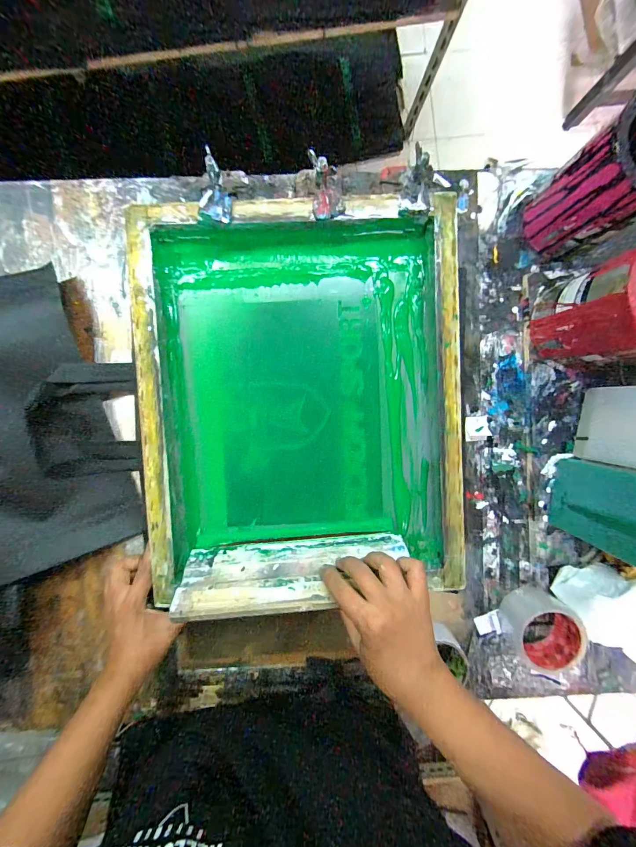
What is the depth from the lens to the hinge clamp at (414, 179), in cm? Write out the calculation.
Edge pixels: (418, 142), (409, 214)
Real span across the view ≈ 8.4 cm
Apparent span = √((418 − 409)² + (214 − 142)²) = 73 px
Focal length ≈ 340 px
Depth = focal length × real span ÷ apparent span = 340 × 8.4 ÷ 73 = 39.1 cm
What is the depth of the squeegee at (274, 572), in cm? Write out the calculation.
Edge pixels: (182, 575), (408, 556)
Real span across the view ≈ 27.2 cm
Apparent span = √((408 − 182)² + (575 − 556)²) = 227 px
Depth = focal length × real span ÷ apparent span = 340 × 27.2 ÷ 227 = 40.7 cm
